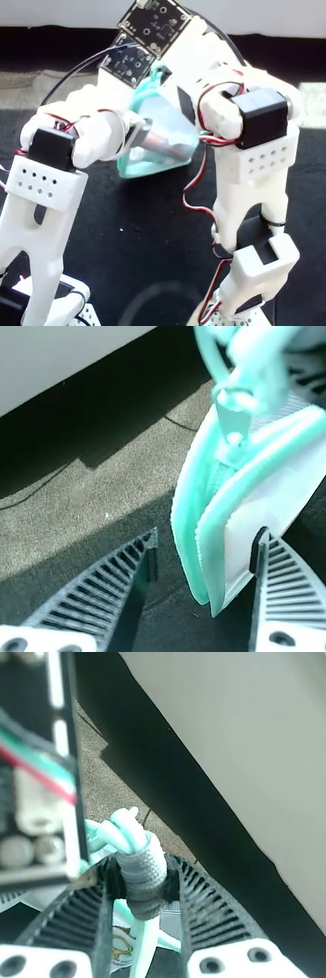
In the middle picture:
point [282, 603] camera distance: 9.2 centimetres.
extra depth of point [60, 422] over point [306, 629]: 34.8 centimetres.
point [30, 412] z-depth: 44.7 centimetres.
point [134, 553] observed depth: 12.1 centimetres.
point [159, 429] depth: 37.7 centimetres.
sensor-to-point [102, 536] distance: 35.4 centimetres.
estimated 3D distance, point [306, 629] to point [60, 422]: 40.3 centimetres.
